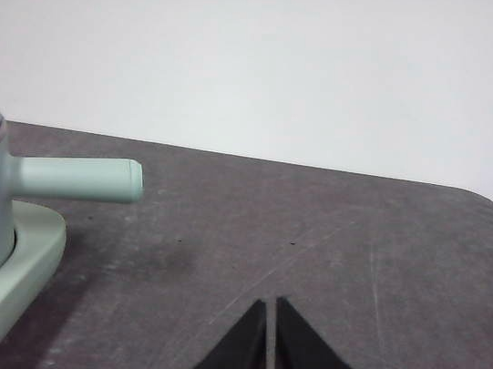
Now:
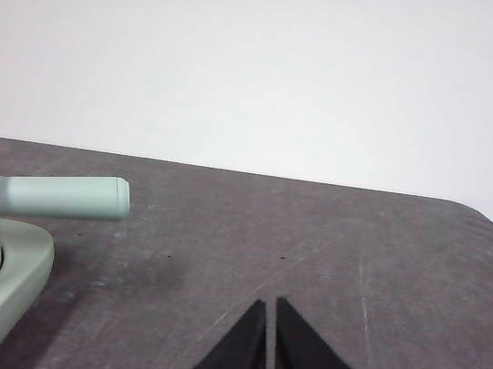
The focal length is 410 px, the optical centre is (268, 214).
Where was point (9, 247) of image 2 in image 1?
[22, 229]
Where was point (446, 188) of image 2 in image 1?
[458, 175]
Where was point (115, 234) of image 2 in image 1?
[125, 218]
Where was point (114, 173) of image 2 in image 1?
[124, 157]
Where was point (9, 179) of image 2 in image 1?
[22, 160]
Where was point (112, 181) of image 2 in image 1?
[125, 163]
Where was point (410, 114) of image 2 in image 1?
[423, 100]
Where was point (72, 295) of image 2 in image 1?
[84, 278]
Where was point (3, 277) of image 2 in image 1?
[16, 258]
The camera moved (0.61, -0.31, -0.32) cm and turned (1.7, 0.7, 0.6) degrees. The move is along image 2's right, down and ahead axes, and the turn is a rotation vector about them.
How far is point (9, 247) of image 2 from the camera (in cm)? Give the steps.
Same point in image 1: (22, 229)
Lens distortion: small
Corrected for the turn = (22, 229) rotated by (-1.7, -0.7, -0.6) degrees = (15, 244)
Shift in x = 15 - 9 = 6 px, too small to triangulate
Depth ≈ 31.2 cm
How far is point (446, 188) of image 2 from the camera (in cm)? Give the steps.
Same point in image 1: (458, 175)
Lens distortion: small
Corrected for the turn = (458, 175) rotated by (-1.7, -0.7, -0.6) degrees = (451, 185)
Shift in x = 451 - 446 = 5 px, too small to triangulate
Depth ≈ 76.1 cm
